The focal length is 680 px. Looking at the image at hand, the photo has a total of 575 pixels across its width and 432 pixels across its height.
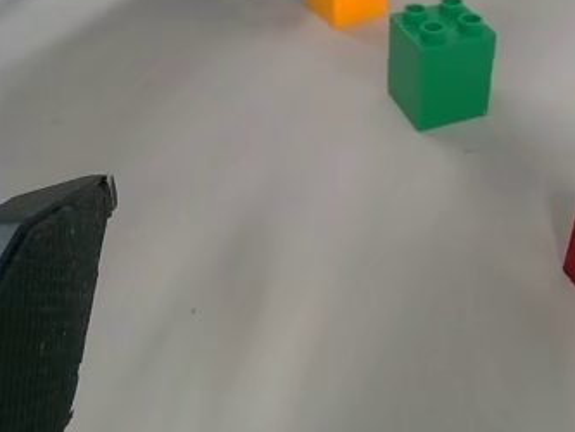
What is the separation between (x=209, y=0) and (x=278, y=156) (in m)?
0.146

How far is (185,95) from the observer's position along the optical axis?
0.991ft

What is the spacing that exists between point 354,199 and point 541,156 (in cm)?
7.4

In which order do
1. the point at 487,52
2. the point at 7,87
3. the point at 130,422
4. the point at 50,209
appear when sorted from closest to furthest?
the point at 50,209, the point at 130,422, the point at 487,52, the point at 7,87

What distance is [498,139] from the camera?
26.2 centimetres

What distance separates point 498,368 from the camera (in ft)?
0.627

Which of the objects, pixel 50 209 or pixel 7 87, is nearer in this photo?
pixel 50 209

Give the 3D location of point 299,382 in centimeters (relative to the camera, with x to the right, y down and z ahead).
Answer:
(0.3, 4.6, 19.5)

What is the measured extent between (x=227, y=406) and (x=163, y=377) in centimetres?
2.1

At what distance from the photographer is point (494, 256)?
219 mm

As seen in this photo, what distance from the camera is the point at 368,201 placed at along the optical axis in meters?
0.243

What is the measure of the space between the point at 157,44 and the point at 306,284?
0.577 ft

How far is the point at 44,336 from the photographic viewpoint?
7.8cm

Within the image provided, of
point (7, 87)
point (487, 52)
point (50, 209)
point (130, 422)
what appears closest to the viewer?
point (50, 209)

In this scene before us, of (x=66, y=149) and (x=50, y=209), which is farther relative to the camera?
(x=66, y=149)

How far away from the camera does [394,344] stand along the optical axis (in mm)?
200

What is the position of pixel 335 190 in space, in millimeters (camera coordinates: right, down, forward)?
(17, -10, 248)

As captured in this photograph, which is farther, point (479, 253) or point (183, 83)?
point (183, 83)

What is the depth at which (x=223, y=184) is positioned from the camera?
0.839 ft

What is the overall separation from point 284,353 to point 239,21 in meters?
0.205

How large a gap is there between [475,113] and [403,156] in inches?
1.52

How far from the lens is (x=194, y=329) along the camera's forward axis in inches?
8.27

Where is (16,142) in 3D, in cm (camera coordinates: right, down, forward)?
(-11.4, -3.1, 28.7)
